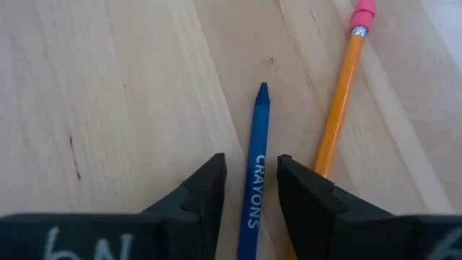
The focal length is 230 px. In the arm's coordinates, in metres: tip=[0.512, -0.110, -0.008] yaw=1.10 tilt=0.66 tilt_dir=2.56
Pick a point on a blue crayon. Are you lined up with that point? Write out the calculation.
Blue crayon: at (254, 173)
Where the gripper would land, going straight down: (255, 169)
Offset right in the image: about -0.001 m
Offset up in the image: about -0.002 m
Image right, in the arm's axes = (cos(yaw), sin(yaw)) = (cos(1.10), sin(1.10)) = (0.454, 0.891)
Image up, in the arm's axes = (-sin(yaw), cos(yaw)) = (-0.891, 0.454)
Move = offset right * image right + offset up * image up = -0.001 * (0.454, 0.891) + (-0.002) * (-0.891, 0.454) = (0.001, -0.002) m
Target = tip + move = (0.512, -0.110) + (0.001, -0.002) = (0.513, -0.112) m
Distance to move = sqrt(0.001^2 + (-0.002)^2) = 0.002 m
Lined up (within 0.02 m)? 0.002 < 0.02, so yes
